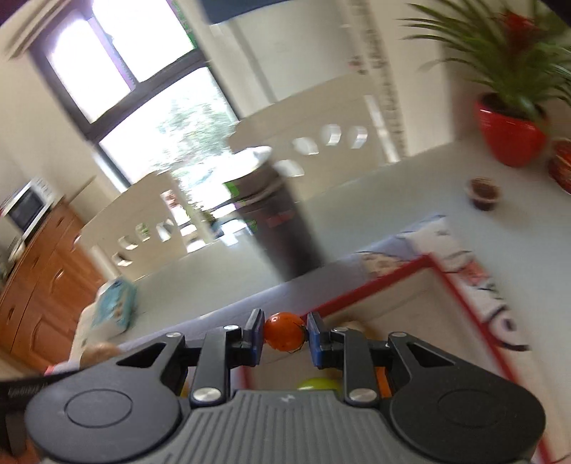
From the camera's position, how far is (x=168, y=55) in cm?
114.5

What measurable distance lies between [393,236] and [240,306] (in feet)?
0.738

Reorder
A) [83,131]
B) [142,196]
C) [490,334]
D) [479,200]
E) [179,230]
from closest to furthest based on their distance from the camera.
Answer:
[490,334] → [479,200] → [142,196] → [179,230] → [83,131]

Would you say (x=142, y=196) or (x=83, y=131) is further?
(x=83, y=131)

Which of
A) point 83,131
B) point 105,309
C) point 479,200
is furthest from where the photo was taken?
point 83,131

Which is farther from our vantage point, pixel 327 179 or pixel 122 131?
pixel 122 131

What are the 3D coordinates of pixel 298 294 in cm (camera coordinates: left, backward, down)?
(-1.6, -33.4, 5.2)

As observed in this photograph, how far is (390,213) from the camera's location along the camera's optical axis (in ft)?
1.313

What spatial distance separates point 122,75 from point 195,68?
1.575 feet

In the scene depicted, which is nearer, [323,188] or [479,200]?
[479,200]

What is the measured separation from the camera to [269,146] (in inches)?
21.11

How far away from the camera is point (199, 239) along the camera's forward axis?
0.641 metres

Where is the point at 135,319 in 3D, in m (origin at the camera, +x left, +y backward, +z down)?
(0.325, -0.498, 0.144)

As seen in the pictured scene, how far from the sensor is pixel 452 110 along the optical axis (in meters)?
0.403

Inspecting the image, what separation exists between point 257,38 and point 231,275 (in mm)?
797

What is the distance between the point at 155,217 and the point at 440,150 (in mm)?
670

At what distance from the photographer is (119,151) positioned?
150.4cm

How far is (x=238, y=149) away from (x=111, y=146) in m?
1.539

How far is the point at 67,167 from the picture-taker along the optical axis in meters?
1.367

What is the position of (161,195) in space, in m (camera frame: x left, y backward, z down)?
(0.297, -0.577, -0.138)

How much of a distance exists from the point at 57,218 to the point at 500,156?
2.094m

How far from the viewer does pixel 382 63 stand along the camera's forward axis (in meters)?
0.540

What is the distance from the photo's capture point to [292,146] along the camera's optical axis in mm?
543
